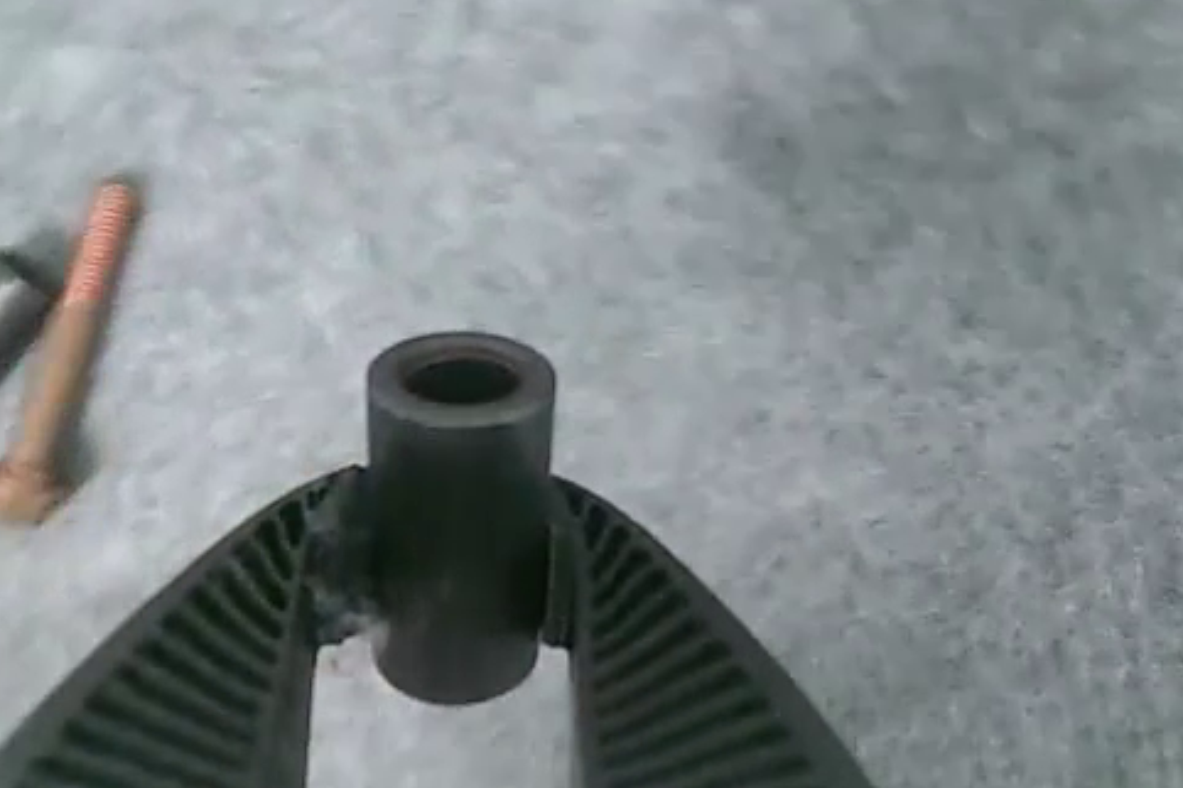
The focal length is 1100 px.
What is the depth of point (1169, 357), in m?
0.215
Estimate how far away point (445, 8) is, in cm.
23.5
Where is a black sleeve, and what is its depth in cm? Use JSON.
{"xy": [460, 450], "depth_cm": 10.9}
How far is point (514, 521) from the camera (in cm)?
11.4
